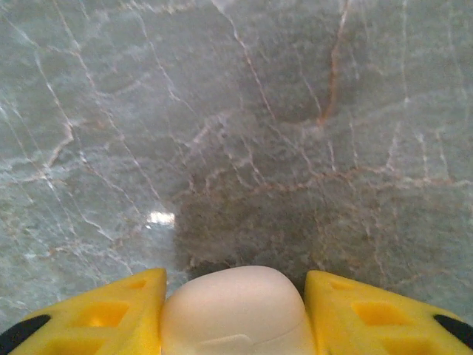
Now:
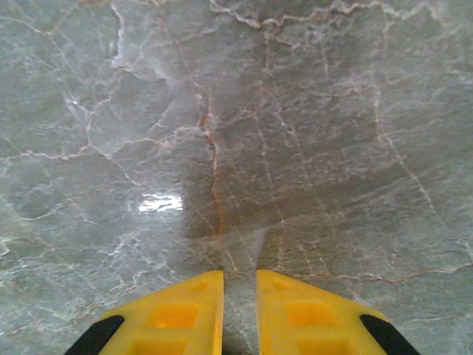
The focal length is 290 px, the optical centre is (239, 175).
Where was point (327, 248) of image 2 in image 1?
[452, 141]
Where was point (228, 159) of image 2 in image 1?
[359, 12]
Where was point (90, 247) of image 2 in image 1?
[166, 134]
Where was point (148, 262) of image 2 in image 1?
[230, 158]
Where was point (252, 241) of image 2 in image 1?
[363, 128]
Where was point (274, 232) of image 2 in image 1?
[393, 115]
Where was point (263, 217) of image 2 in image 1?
[384, 93]
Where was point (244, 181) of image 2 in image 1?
[372, 43]
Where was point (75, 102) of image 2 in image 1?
out of view
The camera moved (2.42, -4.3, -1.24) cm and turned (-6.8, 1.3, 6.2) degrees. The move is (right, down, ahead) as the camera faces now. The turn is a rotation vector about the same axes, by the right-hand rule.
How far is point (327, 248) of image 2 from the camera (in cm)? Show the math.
Same point in image 1: (452, 141)
Lens distortion: small
Without the rotation = (452, 141) rotated by (6.8, -1.3, -6.2) degrees = (441, 83)
Shift in y = 83 - 248 = -165 px
Pixels from centre = 83 - 175 = -92 px
Depth = (focal length * move down - pixels from centre * move ahead) / shift = (290 * (-4.3) - (-92) * (-1.24)) / (-165) = (-1247 - 114.08) / (-165) = -1361.08 / (-165) = 8.2 cm
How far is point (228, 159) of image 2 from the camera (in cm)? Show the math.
Same point in image 1: (359, 12)
Lens distortion: small
Without the rotation = (359, 12) rotated by (6.8, -1.3, -6.2) degrees = (339, -48)
Shift in y = -48 - 159 = -207 px
Pixels from centre = -48 - 175 = -223 px
Depth = (focal length * move down - pixels from centre * move ahead) / shift = (290 * (-4.3) - (-223) * (-1.24)) / (-207) = (-1247 - 276.52) / (-207) = -1523.52 / (-207) = 7.4 cm
